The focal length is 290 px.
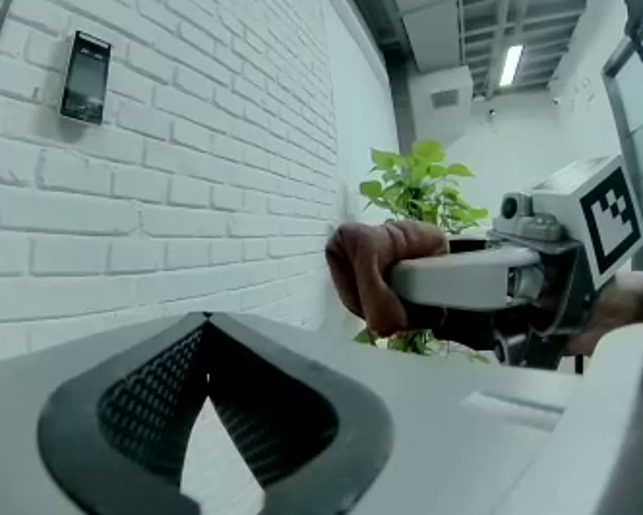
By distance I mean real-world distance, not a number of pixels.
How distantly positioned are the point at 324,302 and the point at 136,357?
125.7cm

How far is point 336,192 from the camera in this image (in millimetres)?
1427

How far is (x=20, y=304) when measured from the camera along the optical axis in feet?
0.88

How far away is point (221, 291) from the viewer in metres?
0.68

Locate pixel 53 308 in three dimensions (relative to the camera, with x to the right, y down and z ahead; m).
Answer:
(-0.371, 0.103, 0.316)

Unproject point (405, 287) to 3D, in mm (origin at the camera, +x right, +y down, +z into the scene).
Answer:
(53, 19, 198)

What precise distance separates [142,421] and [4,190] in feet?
1.31

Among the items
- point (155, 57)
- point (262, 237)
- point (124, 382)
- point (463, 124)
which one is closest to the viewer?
point (124, 382)

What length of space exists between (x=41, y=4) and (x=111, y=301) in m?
0.52

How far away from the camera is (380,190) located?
1.52m

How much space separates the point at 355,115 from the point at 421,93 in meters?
2.78

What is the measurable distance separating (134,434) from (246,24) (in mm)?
1009

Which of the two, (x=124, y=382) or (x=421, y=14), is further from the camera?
(x=421, y=14)

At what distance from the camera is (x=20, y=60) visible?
193 millimetres

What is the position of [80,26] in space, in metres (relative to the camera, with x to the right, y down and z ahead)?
(-0.370, -0.371, 0.261)

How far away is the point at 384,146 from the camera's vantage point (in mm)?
2804

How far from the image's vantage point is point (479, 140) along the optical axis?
4.53 meters

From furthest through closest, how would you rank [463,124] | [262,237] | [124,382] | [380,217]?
[463,124] > [380,217] > [262,237] > [124,382]

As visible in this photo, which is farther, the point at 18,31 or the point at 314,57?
the point at 314,57

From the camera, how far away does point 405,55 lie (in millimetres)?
3763

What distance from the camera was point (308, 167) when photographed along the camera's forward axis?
1.12 metres

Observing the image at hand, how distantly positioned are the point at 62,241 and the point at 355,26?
8.559ft

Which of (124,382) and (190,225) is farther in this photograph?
(190,225)
